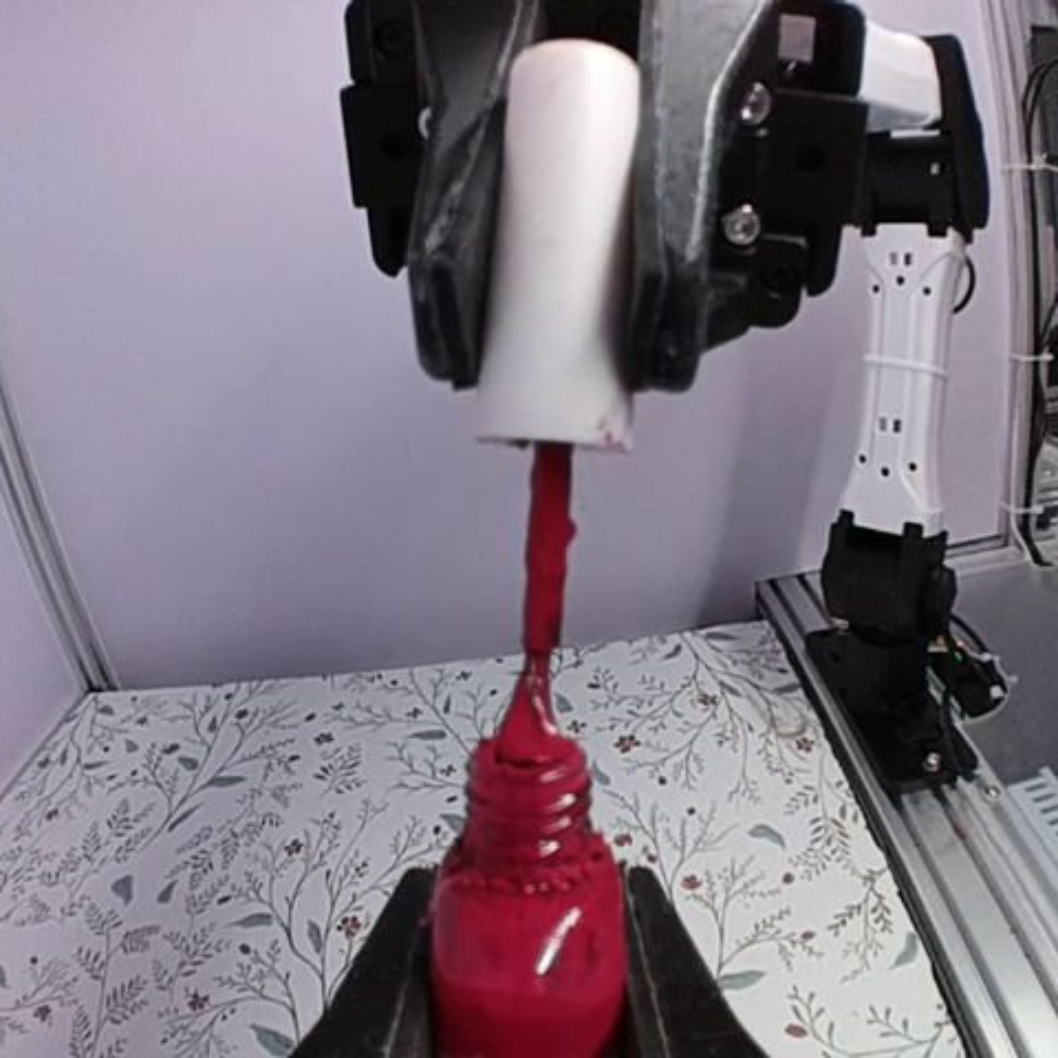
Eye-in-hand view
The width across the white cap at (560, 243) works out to 0.5 inches.
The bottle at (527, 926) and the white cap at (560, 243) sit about 2.5 inches from each other.
